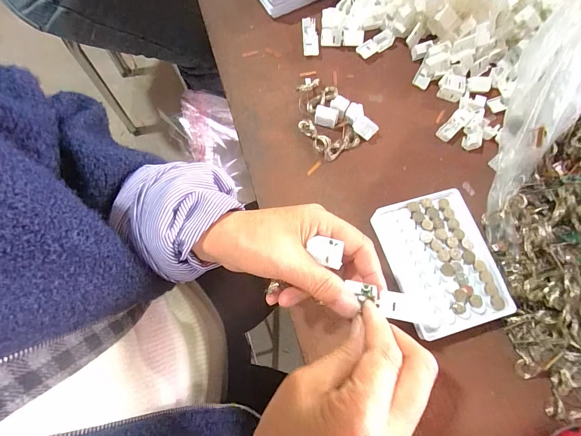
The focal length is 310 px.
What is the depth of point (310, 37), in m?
0.405
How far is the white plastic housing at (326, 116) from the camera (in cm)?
36.9
